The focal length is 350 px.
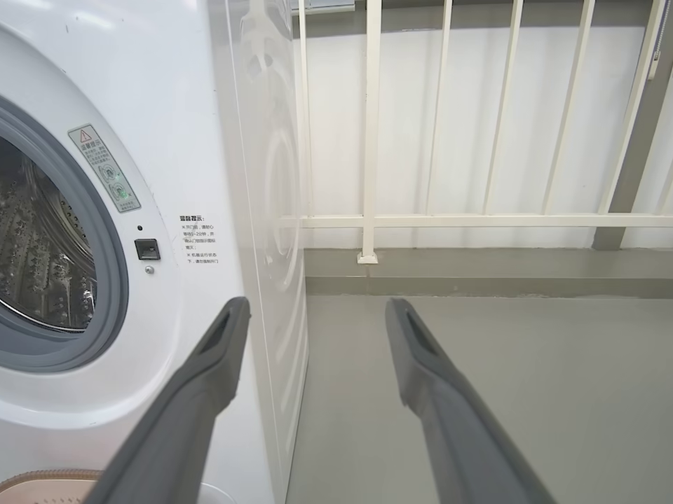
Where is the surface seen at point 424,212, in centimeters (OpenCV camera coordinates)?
(29.4, -13.4, 119.4)

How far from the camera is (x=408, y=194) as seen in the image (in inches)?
46.16

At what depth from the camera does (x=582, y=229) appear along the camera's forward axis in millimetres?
1243

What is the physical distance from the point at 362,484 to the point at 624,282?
0.995m

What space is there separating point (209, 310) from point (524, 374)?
71.7 centimetres

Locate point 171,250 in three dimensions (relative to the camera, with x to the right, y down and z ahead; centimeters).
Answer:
(-15.6, -0.2, 31.1)

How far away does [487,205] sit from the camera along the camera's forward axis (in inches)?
43.90

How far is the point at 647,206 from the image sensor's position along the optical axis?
48.96 inches

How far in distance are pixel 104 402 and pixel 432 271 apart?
93.4 cm

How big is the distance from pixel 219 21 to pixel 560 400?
0.832 meters

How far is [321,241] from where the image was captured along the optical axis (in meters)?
1.214

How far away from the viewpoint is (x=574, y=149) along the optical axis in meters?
1.154

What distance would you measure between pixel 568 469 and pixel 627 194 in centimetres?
103.5

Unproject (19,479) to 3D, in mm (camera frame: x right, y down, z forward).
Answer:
(-420, 305, 403)

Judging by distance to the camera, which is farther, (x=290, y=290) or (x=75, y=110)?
(x=290, y=290)

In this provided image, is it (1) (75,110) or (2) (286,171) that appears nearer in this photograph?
(1) (75,110)

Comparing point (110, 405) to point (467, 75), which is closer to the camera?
point (110, 405)

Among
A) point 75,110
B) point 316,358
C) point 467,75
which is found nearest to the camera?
point 75,110

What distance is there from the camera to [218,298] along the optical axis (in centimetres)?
31.1

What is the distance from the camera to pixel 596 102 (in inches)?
43.43

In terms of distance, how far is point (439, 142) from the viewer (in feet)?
3.633

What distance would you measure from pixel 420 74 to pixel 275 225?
0.837 meters

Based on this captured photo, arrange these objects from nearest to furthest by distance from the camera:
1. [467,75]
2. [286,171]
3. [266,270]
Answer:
[266,270]
[286,171]
[467,75]
